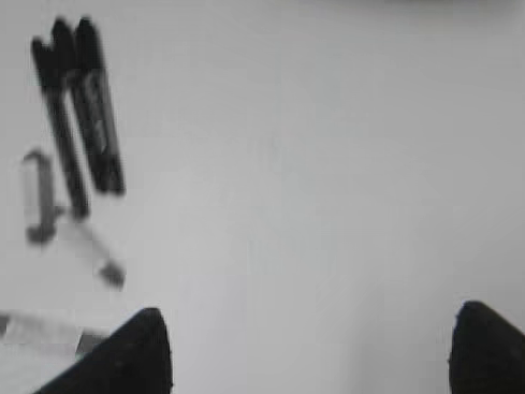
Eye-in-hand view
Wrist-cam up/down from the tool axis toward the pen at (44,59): up
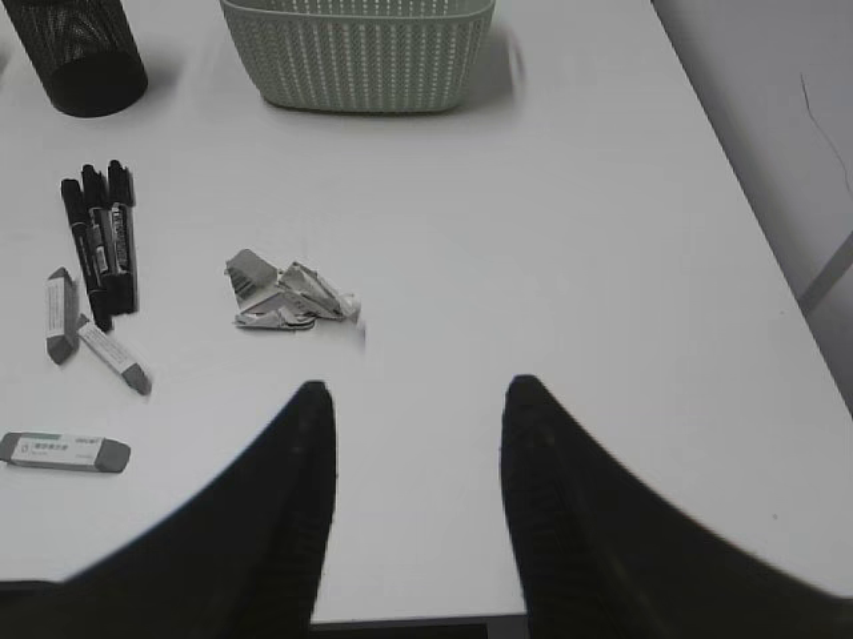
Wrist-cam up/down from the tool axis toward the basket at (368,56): up
